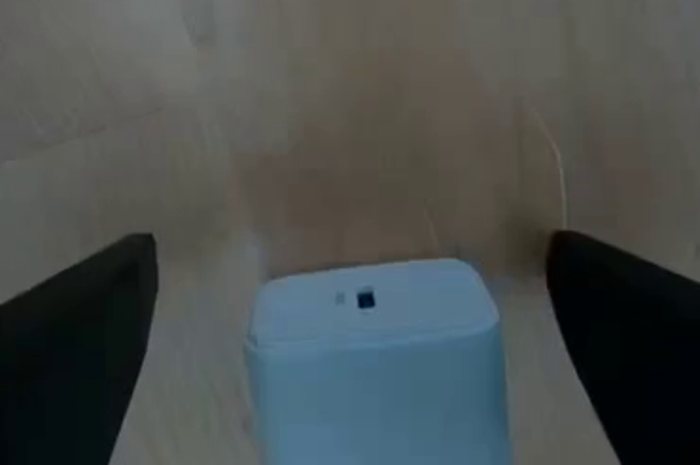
Distance and direction, both horizontal and vertical, from the gripper's aim to the small white block at (381, 369), in cm?
right 0.1 and down 0.2

